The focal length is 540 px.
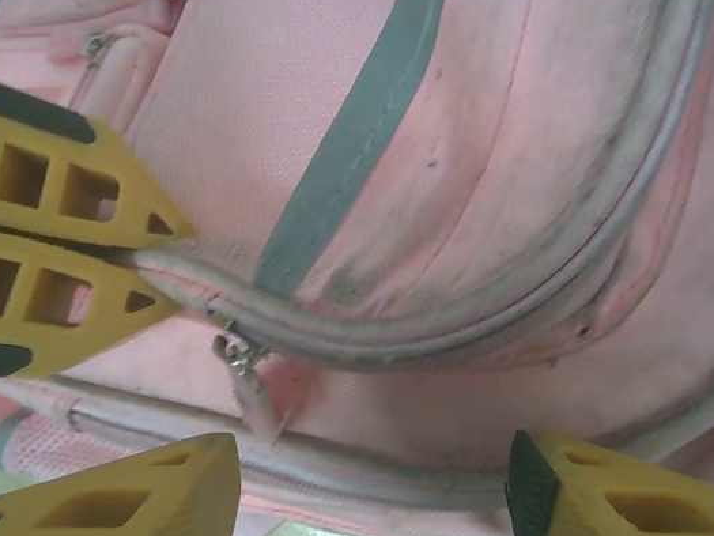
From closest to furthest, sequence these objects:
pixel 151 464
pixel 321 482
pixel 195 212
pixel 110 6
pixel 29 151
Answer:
1. pixel 151 464
2. pixel 29 151
3. pixel 321 482
4. pixel 195 212
5. pixel 110 6

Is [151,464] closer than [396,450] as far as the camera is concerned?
Yes

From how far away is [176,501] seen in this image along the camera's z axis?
69 millimetres

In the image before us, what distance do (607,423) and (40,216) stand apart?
0.384 ft

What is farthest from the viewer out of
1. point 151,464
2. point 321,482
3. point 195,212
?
point 195,212

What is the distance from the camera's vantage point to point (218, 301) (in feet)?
0.322

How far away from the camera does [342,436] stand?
0.122 meters

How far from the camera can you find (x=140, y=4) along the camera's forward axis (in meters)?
0.207

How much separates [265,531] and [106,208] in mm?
178

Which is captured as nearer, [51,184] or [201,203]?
[51,184]

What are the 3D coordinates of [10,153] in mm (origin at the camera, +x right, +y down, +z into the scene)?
(-64, -21, 100)

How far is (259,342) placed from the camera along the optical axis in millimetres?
95

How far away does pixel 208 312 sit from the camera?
0.100 meters

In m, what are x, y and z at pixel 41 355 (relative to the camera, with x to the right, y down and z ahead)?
(-0.060, 0.017, 0.103)

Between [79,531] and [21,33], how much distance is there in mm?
240

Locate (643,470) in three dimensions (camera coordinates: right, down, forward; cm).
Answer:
(4.1, 2.9, 7.5)

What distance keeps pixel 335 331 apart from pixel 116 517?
4.1 centimetres

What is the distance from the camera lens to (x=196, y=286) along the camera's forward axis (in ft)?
0.335

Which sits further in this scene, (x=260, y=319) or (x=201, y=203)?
(x=201, y=203)

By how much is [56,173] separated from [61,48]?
14.9cm

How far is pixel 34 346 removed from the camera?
0.334 feet

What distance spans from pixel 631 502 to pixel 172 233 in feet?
0.326

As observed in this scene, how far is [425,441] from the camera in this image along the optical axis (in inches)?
4.56
